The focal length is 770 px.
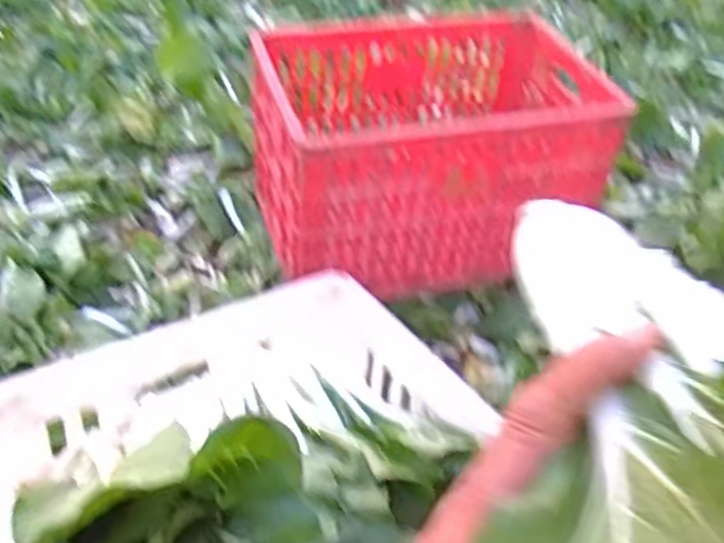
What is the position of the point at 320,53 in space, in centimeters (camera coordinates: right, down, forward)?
(-6.9, -36.6, 128.6)

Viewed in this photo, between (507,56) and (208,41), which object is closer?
(507,56)

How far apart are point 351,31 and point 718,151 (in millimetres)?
897

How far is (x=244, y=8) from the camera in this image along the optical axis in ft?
7.175

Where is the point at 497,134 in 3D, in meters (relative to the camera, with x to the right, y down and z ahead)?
(0.180, -0.184, 1.029)

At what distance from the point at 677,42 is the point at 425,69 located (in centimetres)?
112.7

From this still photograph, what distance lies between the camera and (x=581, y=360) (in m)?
0.289

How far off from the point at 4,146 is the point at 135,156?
30.6cm

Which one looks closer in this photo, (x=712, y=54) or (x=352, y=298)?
(x=352, y=298)

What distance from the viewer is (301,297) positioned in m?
0.709

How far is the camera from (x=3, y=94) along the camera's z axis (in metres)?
1.636

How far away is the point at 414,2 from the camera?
238.6 centimetres

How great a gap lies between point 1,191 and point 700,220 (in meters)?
1.193

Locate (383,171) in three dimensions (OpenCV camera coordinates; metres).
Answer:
(0.029, -0.135, 1.038)

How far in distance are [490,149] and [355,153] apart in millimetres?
184

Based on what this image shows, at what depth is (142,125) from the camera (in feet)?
4.984

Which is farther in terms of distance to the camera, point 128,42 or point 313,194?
point 128,42

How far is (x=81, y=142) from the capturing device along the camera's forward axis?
1598mm

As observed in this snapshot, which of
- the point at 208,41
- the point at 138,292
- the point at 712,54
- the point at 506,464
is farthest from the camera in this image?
the point at 712,54

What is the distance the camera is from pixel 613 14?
7.387 feet

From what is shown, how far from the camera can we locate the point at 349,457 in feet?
1.768

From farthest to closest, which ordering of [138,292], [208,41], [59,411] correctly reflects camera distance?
[208,41] > [138,292] > [59,411]

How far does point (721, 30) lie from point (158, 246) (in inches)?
74.95
